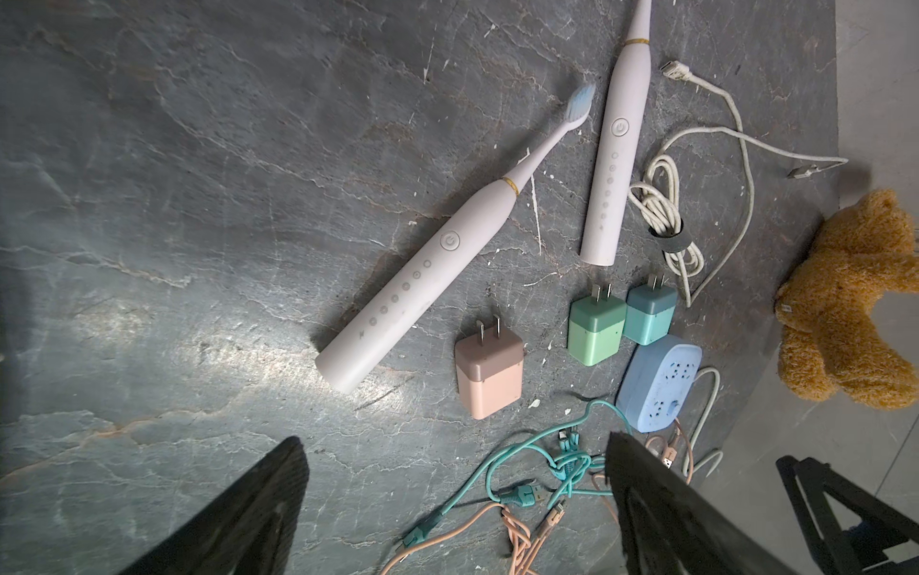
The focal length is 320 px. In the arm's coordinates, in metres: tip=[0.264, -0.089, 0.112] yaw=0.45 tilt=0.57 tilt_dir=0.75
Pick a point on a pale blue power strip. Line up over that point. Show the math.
Pale blue power strip: pixel (662, 370)
Spot straight below the gripper: (376, 340)
Gap right in the image ≈ 0.278 m
Gap up in the image ≈ -0.105 m
Image right, in the arm's axes = (cos(yaw), sin(yaw)) = (cos(0.45), sin(0.45)) = (0.900, 0.435)
Image up, in the arm's axes = (-sin(yaw), cos(yaw)) = (-0.435, 0.900)
Move = gap right × image right + gap up × image up = 0.278 × (0.900, 0.435) + (-0.105) × (-0.435, 0.900) = (0.296, 0.026) m
New position = tip + move = (0.264, -0.089) + (0.296, 0.026) = (0.560, -0.063) m
Distance to move = √(0.296² + 0.026²) = 0.297 m
Lined up already (within 0.02 m)? 0.297 ≥ 0.02, so no
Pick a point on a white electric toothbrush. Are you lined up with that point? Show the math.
White electric toothbrush: pixel (394, 310)
Spot straight below the gripper: (376, 340)
Gap right in the image ≈ 0.011 m
Gap up in the image ≈ 0.013 m
Image right, in the arm's axes = (cos(yaw), sin(yaw)) = (cos(0.45), sin(0.45)) = (0.900, 0.435)
Image up, in the arm's axes = (-sin(yaw), cos(yaw)) = (-0.435, 0.900)
Move = gap right × image right + gap up × image up = 0.011 × (0.900, 0.435) + 0.013 × (-0.435, 0.900) = (0.004, 0.016) m
New position = tip + move = (0.264, -0.089) + (0.004, 0.016) = (0.268, -0.073) m
Distance to move = √(0.004² + 0.016²) = 0.016 m
Lined up (within 0.02 m)? 0.016 < 0.02, so yes
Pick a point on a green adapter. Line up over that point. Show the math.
Green adapter: pixel (598, 314)
Spot straight below the gripper: (376, 340)
Gap right in the image ≈ 0.171 m
Gap up in the image ≈ -0.026 m (as if seen from straight overhead; perspective puts the point's pixel above the landing spot)
Image right, in the arm's axes = (cos(yaw), sin(yaw)) = (cos(0.45), sin(0.45)) = (0.900, 0.435)
Image up, in the arm's axes = (-sin(yaw), cos(yaw)) = (-0.435, 0.900)
Move = gap right × image right + gap up × image up = 0.171 × (0.900, 0.435) + (-0.026) × (-0.435, 0.900) = (0.165, 0.051) m
New position = tip + move = (0.264, -0.089) + (0.165, 0.051) = (0.429, -0.038) m
Distance to move = √(0.165² + 0.051²) = 0.173 m
Lined up already (within 0.02 m)? 0.173 ≥ 0.02, so no
